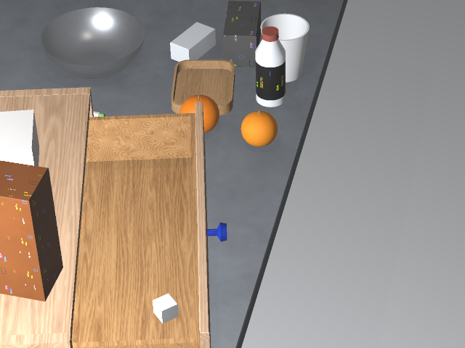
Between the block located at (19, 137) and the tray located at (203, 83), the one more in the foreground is the block.
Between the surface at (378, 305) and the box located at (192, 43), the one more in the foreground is the box located at (192, 43).
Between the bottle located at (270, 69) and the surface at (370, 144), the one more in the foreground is the bottle located at (270, 69).
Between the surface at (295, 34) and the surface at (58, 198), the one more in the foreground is the surface at (58, 198).
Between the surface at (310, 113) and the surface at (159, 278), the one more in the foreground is the surface at (159, 278).
